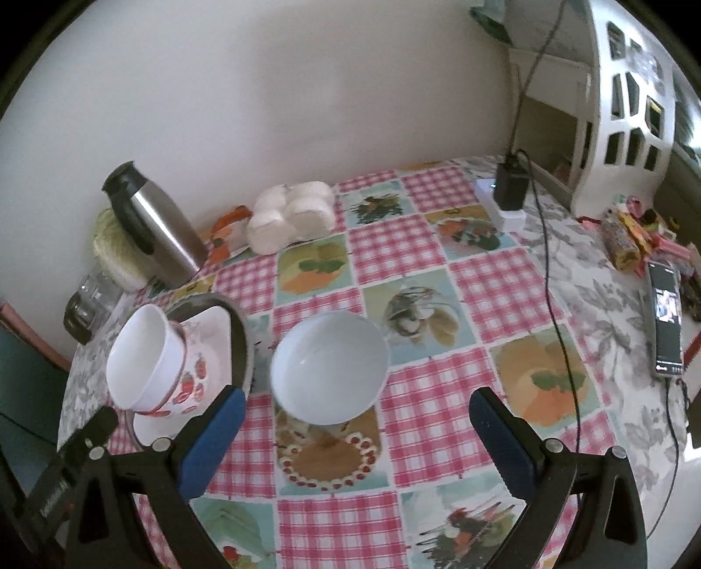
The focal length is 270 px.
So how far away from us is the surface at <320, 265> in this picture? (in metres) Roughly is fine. Roughly 0.39m
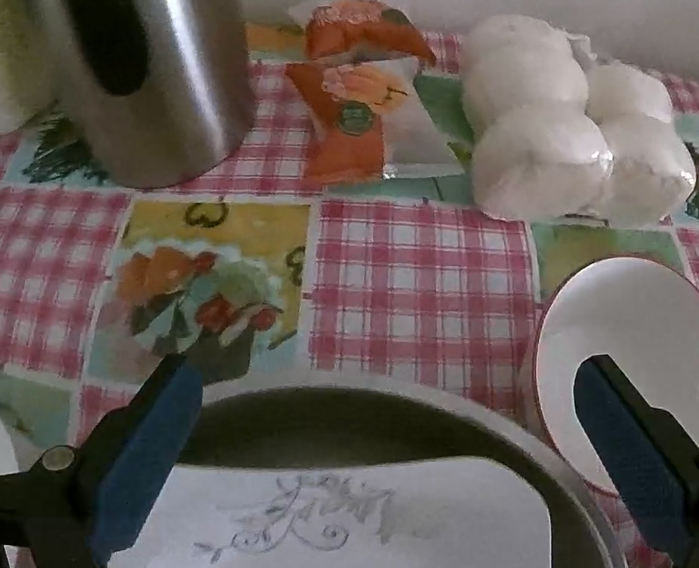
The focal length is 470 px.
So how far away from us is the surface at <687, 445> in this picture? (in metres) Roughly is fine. Roughly 0.07m
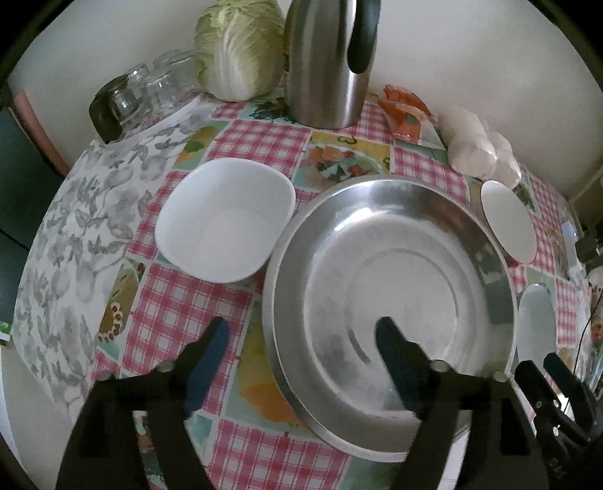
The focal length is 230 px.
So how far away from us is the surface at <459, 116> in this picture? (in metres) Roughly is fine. Roughly 0.25m
